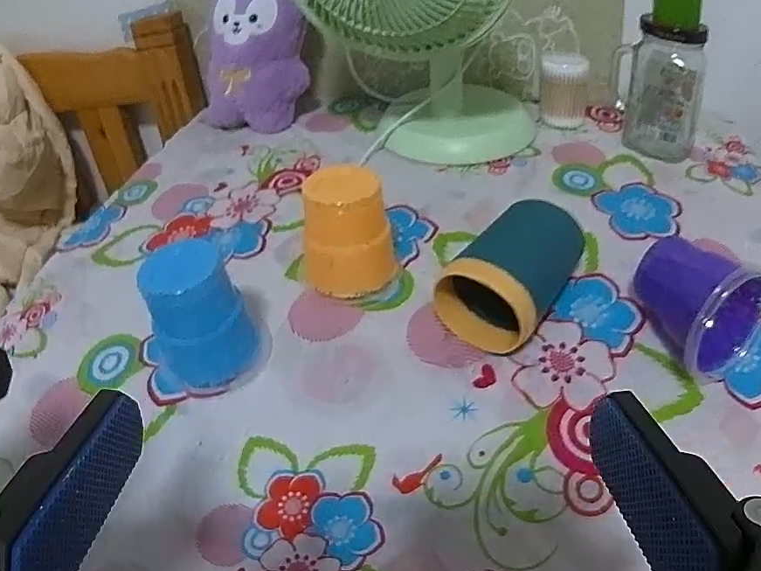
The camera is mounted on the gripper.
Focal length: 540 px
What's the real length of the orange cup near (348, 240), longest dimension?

9.1 centimetres

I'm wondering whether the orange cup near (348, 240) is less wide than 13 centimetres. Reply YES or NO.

YES

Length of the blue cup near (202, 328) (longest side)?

9.5 centimetres

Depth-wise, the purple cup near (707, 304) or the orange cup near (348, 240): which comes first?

the purple cup

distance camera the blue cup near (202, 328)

30.2 centimetres

